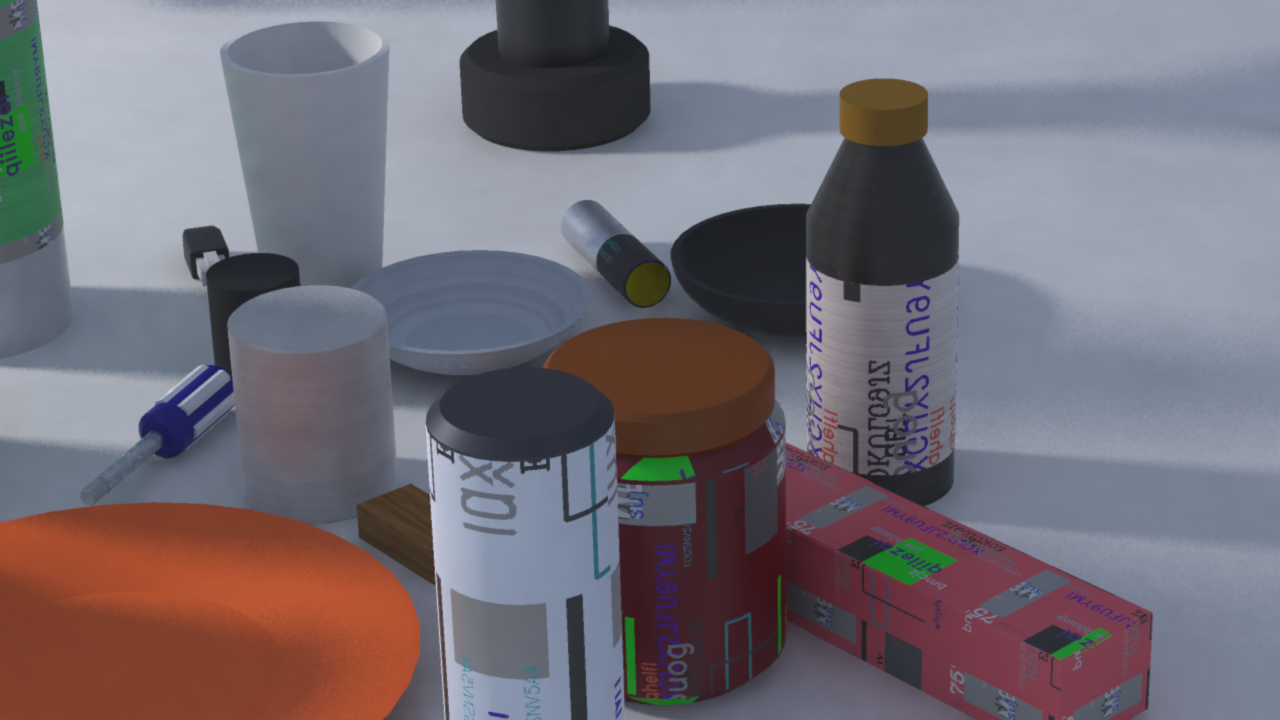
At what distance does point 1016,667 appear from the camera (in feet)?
3.01

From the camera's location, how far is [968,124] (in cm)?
139.6

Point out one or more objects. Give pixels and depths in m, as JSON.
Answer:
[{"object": "cup", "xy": [313, 142], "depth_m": 1.181}, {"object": "cylinder", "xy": [313, 402], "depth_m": 1.046}]

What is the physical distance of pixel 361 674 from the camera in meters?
0.95

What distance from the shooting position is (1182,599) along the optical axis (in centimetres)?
100.4

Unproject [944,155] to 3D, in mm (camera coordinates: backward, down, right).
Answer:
(-1363, -92, 137)

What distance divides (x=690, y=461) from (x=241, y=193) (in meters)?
0.48

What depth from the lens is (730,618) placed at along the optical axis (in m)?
0.94

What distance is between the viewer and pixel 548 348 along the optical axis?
116.2 cm

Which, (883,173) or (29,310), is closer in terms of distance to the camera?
(883,173)

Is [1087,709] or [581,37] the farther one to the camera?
[581,37]

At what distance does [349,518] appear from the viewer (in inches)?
42.09

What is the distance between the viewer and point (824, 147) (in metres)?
1.38

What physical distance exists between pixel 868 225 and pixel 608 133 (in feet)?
1.23

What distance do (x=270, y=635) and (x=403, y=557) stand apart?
6.4cm

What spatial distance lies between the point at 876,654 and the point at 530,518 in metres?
0.18

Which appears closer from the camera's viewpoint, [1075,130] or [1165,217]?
[1165,217]

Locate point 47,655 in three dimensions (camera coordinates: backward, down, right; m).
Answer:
(-0.984, 0.096, -0.193)
